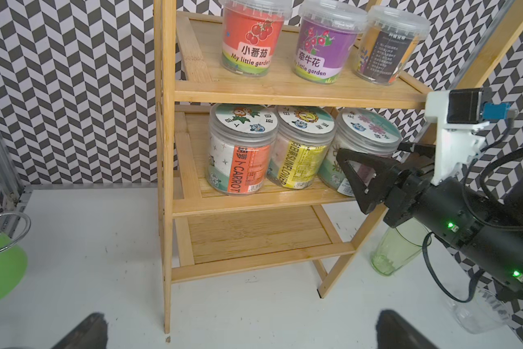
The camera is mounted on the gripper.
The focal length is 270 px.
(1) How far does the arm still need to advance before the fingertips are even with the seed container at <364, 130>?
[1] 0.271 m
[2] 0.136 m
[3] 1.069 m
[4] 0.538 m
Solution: 1
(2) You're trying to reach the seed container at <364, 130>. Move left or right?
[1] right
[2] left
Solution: 1
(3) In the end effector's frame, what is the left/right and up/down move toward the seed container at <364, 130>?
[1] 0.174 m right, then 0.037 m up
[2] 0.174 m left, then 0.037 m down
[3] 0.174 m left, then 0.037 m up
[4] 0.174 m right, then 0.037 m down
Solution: 4
